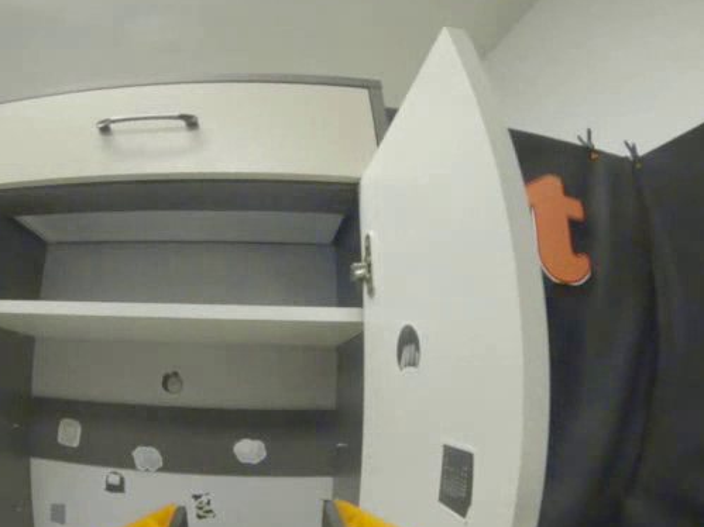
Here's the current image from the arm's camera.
<question>Given the point at (312, 436) and the point at (493, 372), return the one farther from the camera.
[A] the point at (493, 372) [B] the point at (312, 436)</question>
<answer>[B] the point at (312, 436)</answer>
<question>Given the point at (44, 406) and the point at (13, 443), return the one farther from the camera.
[A] the point at (13, 443) [B] the point at (44, 406)</question>
<answer>[B] the point at (44, 406)</answer>
<question>Given the point at (216, 66) and the point at (512, 358), return the one farther from the camera.
[A] the point at (216, 66) [B] the point at (512, 358)</question>
<answer>[A] the point at (216, 66)</answer>
<question>What is the distance between the camera and the point at (74, 326)?
[A] 0.46 m [B] 0.65 m</question>
<answer>[A] 0.46 m</answer>
<question>Can you estimate how far the point at (512, 358) is from the point at (13, 443)?
[A] 0.67 m [B] 0.44 m [C] 1.57 m [D] 1.02 m</question>
<answer>[A] 0.67 m</answer>
<question>If I drew a straight line from the point at (493, 372) to the point at (312, 436), how long would it be?
[A] 0.31 m [B] 0.87 m [C] 0.52 m</question>
<answer>[C] 0.52 m</answer>
<question>How far is it from the point at (44, 406) over to the point at (216, 66)?
[A] 0.50 m [B] 0.99 m [C] 1.95 m</question>
<answer>[C] 1.95 m</answer>
